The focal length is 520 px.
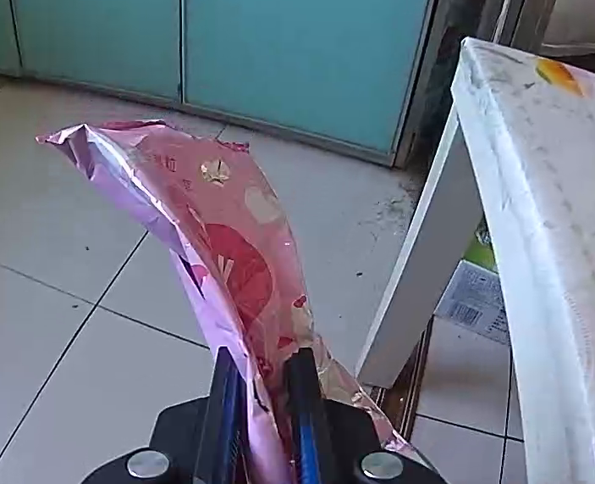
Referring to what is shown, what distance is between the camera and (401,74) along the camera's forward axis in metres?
0.82

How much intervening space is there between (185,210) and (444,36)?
0.77 metres

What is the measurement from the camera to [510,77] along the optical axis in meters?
0.33

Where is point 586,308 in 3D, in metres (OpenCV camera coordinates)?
(0.121, 0.027, 0.192)

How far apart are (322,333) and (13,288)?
1.520 ft

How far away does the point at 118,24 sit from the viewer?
2.944 ft

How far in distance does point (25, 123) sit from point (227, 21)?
48.3 centimetres

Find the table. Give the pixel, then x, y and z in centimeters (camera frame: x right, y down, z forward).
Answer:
[586,312], at (12.0, 2.9, 19.0)

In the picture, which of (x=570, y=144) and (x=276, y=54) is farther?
(x=276, y=54)

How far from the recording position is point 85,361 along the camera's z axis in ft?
2.08

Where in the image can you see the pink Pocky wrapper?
(231, 295)

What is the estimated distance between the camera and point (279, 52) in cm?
86.0

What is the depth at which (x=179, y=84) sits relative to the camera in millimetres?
967

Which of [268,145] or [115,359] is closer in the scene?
[115,359]

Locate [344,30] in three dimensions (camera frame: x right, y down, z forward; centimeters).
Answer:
(7.9, -34.3, 80.0)

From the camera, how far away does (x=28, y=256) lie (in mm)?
740

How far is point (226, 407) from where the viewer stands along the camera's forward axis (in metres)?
0.09

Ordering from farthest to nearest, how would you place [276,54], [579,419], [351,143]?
[351,143], [276,54], [579,419]

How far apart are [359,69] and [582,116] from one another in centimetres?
58.0
